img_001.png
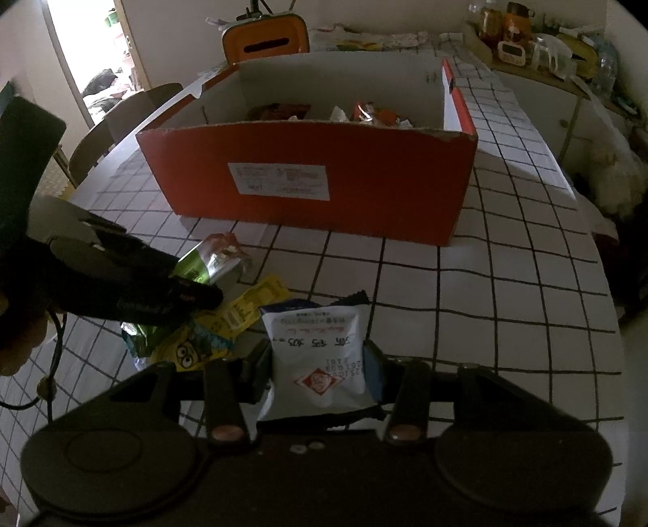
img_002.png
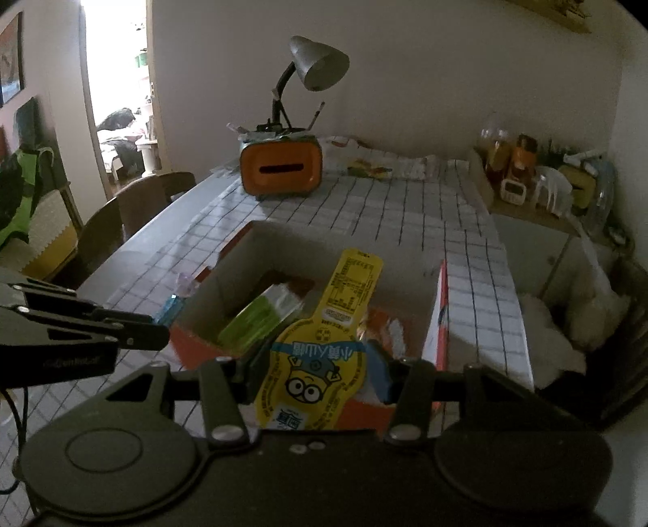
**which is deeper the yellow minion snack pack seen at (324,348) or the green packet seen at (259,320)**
the green packet

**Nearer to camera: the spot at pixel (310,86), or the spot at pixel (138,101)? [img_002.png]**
the spot at pixel (310,86)

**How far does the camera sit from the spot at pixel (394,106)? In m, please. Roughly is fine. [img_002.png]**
0.90 meters

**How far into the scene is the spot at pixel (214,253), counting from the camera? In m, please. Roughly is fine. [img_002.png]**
0.54 meters

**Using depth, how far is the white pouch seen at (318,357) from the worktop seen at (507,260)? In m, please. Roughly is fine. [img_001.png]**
0.19 meters

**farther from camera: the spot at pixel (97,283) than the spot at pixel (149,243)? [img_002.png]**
no

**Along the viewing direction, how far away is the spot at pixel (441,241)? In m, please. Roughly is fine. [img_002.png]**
0.59 meters

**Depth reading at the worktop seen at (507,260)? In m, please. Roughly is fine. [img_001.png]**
0.23 meters

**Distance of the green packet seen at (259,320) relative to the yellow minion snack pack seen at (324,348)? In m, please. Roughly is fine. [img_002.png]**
0.20 meters

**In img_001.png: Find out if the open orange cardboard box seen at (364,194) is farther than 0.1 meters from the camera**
yes

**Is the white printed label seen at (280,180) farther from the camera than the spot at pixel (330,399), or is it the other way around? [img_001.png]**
the white printed label seen at (280,180)

